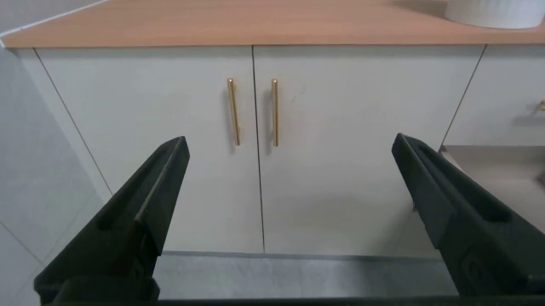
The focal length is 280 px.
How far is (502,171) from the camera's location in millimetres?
664

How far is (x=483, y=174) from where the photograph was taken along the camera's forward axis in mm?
677

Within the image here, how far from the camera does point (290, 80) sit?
1.694 feet

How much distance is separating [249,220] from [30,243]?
1.587 feet

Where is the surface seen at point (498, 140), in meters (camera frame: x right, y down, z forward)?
(0.489, -0.038, 0.590)

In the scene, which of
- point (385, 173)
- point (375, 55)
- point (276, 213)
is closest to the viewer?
point (375, 55)

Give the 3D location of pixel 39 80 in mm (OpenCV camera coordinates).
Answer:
(-455, -153, 542)

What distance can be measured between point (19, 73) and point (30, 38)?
0.08 metres

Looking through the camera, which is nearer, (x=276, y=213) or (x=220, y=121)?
(x=220, y=121)

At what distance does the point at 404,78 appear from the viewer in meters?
0.51

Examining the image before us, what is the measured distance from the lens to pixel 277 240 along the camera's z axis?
0.85 m

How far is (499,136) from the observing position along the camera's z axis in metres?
0.58

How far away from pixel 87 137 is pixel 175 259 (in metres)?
0.55

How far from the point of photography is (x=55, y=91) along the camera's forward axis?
0.55 metres

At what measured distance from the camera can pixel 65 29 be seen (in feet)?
1.71

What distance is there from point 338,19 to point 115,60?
430 mm

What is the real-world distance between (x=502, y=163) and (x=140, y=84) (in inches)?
32.14

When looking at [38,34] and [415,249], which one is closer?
[38,34]

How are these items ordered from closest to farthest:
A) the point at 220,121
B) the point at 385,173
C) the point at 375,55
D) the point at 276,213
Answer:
the point at 375,55, the point at 220,121, the point at 385,173, the point at 276,213

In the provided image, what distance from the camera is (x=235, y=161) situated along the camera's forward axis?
0.65 metres

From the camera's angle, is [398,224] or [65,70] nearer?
[65,70]

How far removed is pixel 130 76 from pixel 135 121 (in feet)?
0.34

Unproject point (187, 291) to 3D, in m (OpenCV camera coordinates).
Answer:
(-0.272, 0.436, 0.907)
